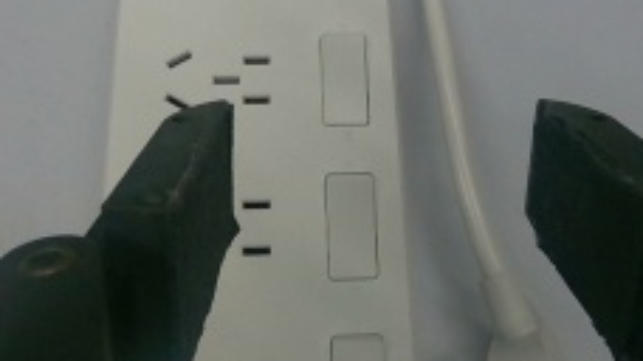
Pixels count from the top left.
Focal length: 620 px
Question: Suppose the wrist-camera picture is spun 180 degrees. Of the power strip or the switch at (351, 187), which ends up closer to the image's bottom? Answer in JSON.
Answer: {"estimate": "the power strip"}

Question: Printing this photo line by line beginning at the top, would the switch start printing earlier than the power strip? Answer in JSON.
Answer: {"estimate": "no"}

